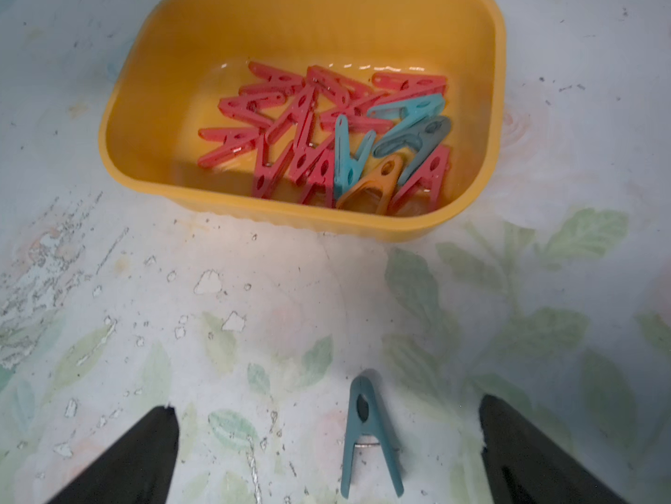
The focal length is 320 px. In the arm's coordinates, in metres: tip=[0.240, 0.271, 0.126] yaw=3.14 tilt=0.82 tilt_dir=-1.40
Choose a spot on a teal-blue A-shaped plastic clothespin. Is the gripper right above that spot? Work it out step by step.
Teal-blue A-shaped plastic clothespin: pixel (367, 422)
Spot straight below the gripper: (351, 384)
Error right in the image ~ 0.008 m
Error up in the image ~ -0.018 m
Image right, in the arm's axes = (cos(yaw), sin(yaw)) = (cos(3.14), sin(3.14)) = (-1.000, 0.002)
Image up, in the arm's axes = (-sin(yaw), cos(yaw)) = (-0.002, -1.000)
Move = error right * image right + error up * image up = 0.008 * (-1.000, 0.002) + (-0.018) * (-0.002, -1.000) = (-0.008, 0.018) m
New position = tip + move = (0.240, 0.271) + (-0.008, 0.018) = (0.232, 0.289) m
Distance to move = sqrt((-0.008)**2 + 0.018**2) = 0.01970 m
Lined up (within 0.02 m)? 0.01970 < 0.02, so yes
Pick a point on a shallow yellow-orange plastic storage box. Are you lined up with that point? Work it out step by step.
Shallow yellow-orange plastic storage box: pixel (360, 23)
Spot straight below the gripper: (351, 384)
Error right in the image ~ 0.017 m
Error up in the image ~ 0.239 m
Image right, in the arm's axes = (cos(yaw), sin(yaw)) = (cos(3.14), sin(3.14)) = (-1.000, 0.002)
Image up, in the arm's axes = (-sin(yaw), cos(yaw)) = (-0.002, -1.000)
Move = error right * image right + error up * image up = 0.017 * (-1.000, 0.002) + 0.239 * (-0.002, -1.000) = (-0.017, -0.239) m
New position = tip + move = (0.240, 0.271) + (-0.017, -0.239) = (0.223, 0.032) m
Distance to move = sqrt((-0.017)**2 + (-0.239)**2) = 0.240 m
Lined up (within 0.02 m)? 0.240 >= 0.02, so no
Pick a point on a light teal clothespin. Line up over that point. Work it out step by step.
Light teal clothespin: pixel (348, 165)
Spot straight below the gripper: (351, 384)
Error right in the image ~ 0.002 m
Error up in the image ~ 0.137 m
Image right, in the arm's axes = (cos(yaw), sin(yaw)) = (cos(3.14), sin(3.14)) = (-1.000, 0.002)
Image up, in the arm's axes = (-sin(yaw), cos(yaw)) = (-0.002, -1.000)
Move = error right * image right + error up * image up = 0.002 * (-1.000, 0.002) + 0.137 * (-0.002, -1.000) = (-0.002, -0.137) m
New position = tip + move = (0.240, 0.271) + (-0.002, -0.137) = (0.238, 0.134) m
Distance to move = sqrt((-0.002)**2 + (-0.137)**2) = 0.137 m
Lined up already (within 0.02 m)? 0.137 >= 0.02, so no
